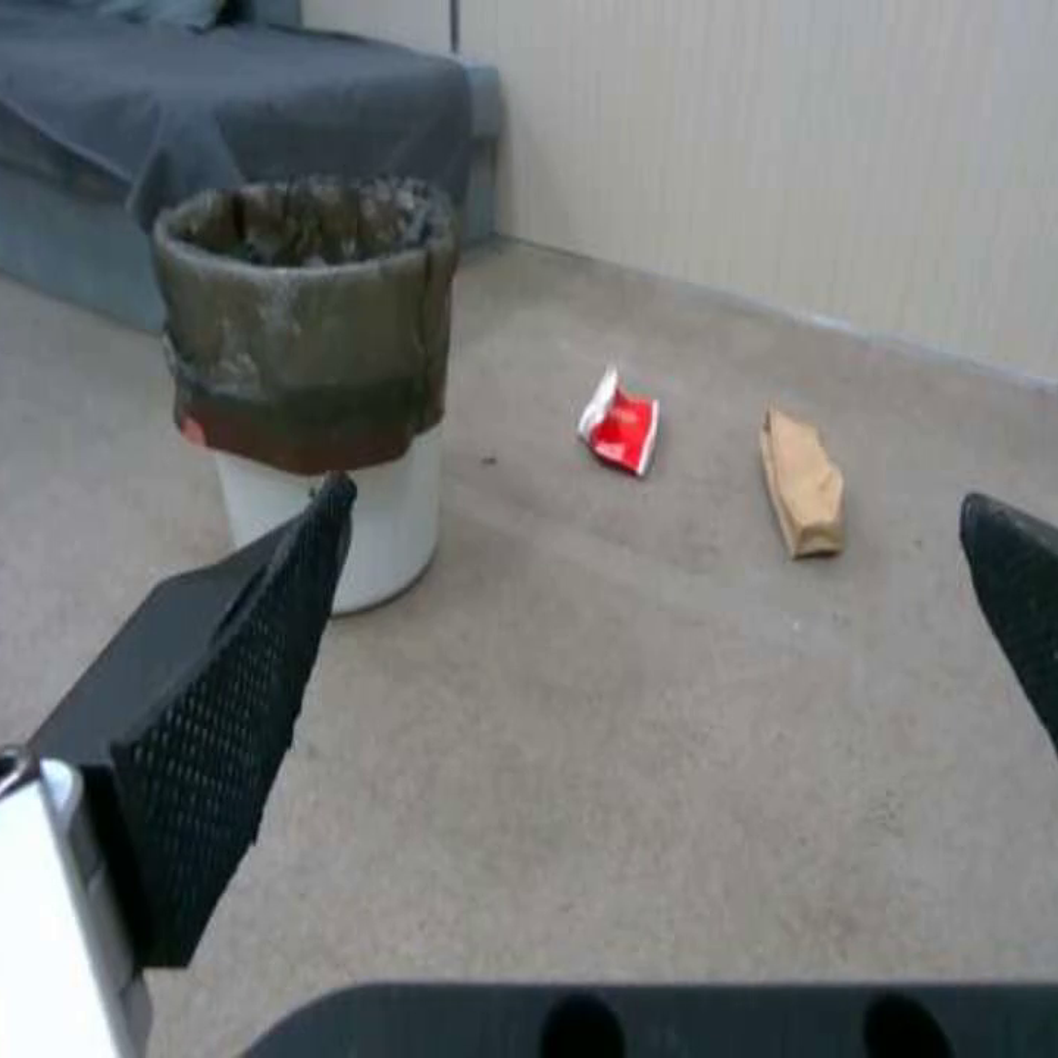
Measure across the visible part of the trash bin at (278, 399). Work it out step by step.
Physical size ≈ 22.2 cm
Edge pixels: (176, 410), (443, 383)
Size in the image = √((443 − 176)² + (410 − 383)²) = 268 px
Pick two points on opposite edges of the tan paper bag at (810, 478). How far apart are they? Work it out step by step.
Physical size ≈ 8.6 cm
Edge pixels: (769, 487), (841, 473)
Size in the image = √((841 − 769)² + (487 − 473)²) = 73 px
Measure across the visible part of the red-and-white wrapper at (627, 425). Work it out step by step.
Physical size ≈ 9.7 cm
Edge pixels: (589, 403), (654, 442)
Size in the image = √((654 − 589)² + (442 − 403)²) = 76 px
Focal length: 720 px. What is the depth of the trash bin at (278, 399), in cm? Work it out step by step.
Distance = focal length × physical size ÷ size in the image = 720 × 22.2 ÷ 268 = 59.6 cm
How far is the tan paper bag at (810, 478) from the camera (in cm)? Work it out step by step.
Distance = focal length × physical size ÷ size in the image = 720 × 8.6 ÷ 73 = 84.8 cm
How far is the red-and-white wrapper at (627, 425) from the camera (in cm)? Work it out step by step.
Distance = focal length × physical size ÷ size in the image = 720 × 9.7 ÷ 76 = 91.9 cm
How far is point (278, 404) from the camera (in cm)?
57.0
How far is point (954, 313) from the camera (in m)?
1.349
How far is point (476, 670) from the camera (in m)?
0.662
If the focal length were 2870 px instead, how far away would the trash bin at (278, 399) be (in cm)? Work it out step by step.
Distance = focal length × physical size ÷ size in the image = 2870 × 22.2 ÷ 268 = 237.7 cm
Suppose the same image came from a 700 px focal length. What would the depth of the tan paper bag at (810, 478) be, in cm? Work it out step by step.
Distance = focal length × physical size ÷ size in the image = 700 × 8.6 ÷ 73 = 82.5 cm
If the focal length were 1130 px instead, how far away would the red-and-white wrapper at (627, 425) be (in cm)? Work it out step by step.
Distance = focal length × physical size ÷ size in the image = 1130 × 9.7 ÷ 76 = 144.2 cm
